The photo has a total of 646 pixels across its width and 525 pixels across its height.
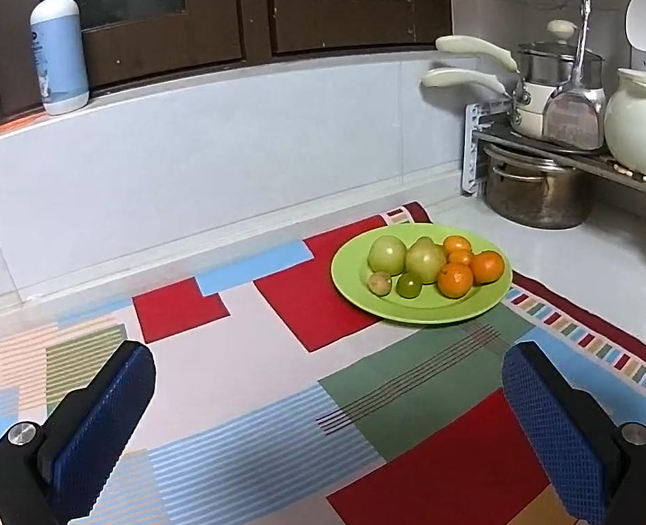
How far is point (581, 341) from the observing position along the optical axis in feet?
1.259

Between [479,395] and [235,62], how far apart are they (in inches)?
19.64

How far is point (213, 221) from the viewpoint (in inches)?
21.03

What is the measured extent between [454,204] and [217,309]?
1.431ft

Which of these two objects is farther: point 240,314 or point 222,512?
point 240,314

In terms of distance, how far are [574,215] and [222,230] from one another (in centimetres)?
52.8

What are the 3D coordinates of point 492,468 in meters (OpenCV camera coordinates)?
(0.129, 0.162, 0.283)

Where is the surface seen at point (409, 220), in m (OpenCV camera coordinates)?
(0.129, -0.061, 0.623)

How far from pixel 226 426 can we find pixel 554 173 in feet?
1.765

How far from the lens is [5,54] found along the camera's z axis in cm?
35.8

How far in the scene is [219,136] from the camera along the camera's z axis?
48.9 centimetres

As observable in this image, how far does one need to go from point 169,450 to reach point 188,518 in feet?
0.227

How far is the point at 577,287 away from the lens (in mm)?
465

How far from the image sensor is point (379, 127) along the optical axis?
0.601m

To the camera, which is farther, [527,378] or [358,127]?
[358,127]

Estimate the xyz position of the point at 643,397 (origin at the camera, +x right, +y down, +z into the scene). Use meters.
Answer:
(0.301, 0.137, 0.303)

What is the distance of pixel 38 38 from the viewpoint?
0.334 meters

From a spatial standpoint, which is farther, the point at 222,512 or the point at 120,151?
the point at 120,151

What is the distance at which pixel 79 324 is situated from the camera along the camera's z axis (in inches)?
17.85

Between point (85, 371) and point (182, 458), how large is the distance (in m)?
0.169

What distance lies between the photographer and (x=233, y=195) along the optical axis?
1.748 feet

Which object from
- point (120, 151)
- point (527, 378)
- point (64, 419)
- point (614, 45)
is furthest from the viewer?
point (614, 45)

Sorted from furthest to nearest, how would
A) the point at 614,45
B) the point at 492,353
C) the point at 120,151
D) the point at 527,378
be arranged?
the point at 614,45 > the point at 120,151 > the point at 492,353 > the point at 527,378
